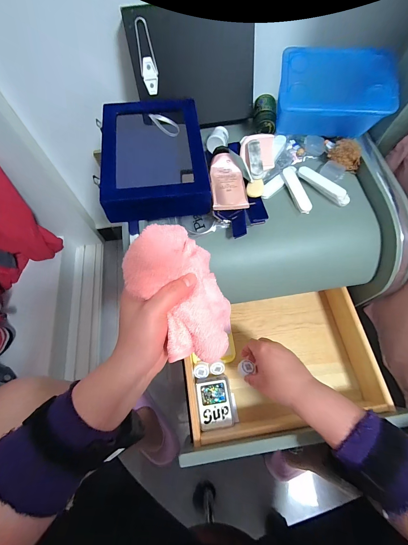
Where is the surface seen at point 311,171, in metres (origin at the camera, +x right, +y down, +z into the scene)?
(0.181, -0.170, 0.417)

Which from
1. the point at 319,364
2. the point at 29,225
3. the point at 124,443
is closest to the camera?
the point at 124,443

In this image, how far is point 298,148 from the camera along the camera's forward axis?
1.467 ft

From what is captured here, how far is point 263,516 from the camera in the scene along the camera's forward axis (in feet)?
1.949

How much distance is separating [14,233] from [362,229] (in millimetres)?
767

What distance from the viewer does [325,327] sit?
1.672 feet

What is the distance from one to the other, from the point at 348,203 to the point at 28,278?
34.40 inches

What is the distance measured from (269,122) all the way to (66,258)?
0.722 m

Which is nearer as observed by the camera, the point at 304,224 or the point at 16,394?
the point at 16,394

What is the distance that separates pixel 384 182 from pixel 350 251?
0.400ft

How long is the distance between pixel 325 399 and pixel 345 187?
1.076 ft

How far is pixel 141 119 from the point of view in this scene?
421mm

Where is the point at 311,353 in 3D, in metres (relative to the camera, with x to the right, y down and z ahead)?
(0.218, 0.164, 0.504)

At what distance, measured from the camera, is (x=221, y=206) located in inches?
14.06

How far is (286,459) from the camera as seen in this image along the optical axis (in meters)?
0.637

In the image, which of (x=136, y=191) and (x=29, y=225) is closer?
(x=136, y=191)

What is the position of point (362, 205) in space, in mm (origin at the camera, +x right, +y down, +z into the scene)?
(259, -109, 404)

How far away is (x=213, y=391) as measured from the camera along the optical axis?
45.1 cm

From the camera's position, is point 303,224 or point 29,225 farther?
point 29,225

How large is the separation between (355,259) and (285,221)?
0.460 feet

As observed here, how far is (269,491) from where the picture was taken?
2.033 ft

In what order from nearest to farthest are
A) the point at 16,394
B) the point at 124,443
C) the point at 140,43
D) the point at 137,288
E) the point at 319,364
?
1. the point at 137,288
2. the point at 124,443
3. the point at 16,394
4. the point at 140,43
5. the point at 319,364

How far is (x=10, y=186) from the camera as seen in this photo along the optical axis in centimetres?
56.9
